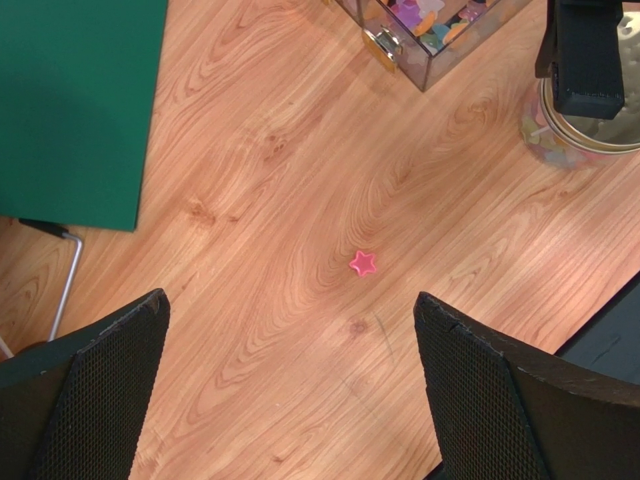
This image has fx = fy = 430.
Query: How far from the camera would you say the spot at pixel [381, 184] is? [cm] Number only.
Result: 36.0
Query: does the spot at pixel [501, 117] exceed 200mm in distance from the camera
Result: Yes.
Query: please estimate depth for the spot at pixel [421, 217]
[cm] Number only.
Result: 35.3
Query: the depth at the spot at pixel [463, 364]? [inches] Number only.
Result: 4.2
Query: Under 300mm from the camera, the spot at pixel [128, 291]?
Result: No.
